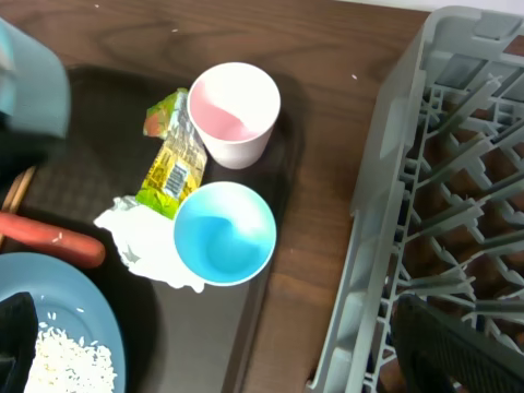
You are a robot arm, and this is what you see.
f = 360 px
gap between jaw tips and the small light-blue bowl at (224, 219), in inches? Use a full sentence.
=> The distance separating the small light-blue bowl at (224, 219) from the fingertips is 8.7 in.
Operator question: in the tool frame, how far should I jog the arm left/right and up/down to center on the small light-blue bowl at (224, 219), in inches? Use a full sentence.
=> Aligning the claw with the small light-blue bowl at (224, 219) in gripper coordinates takes 0.1 in to the right and 3.1 in down.
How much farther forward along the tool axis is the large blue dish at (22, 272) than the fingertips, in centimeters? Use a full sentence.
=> The forward distance from the fingertips along the gripper's axis to the large blue dish at (22, 272) is 18.5 cm.
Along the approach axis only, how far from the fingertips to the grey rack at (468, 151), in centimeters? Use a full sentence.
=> Projected onto the approach axis, the distance from the fingertips to the grey rack at (468, 151) comes to 18.6 cm.
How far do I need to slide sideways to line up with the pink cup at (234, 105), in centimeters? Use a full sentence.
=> Seen from the wrist camera, the pink cup at (234, 105) is offset from the fingertips by 1.2 cm to the right.
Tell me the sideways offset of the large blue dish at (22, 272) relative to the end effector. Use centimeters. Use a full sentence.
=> To line the gripper up with the large blue dish at (22, 272), it needs to move 17.7 cm to the left.
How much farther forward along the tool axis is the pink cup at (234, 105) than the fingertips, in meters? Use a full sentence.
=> Measured along the approach axis, the fingertips are short of the pink cup at (234, 105) by 0.261 m.
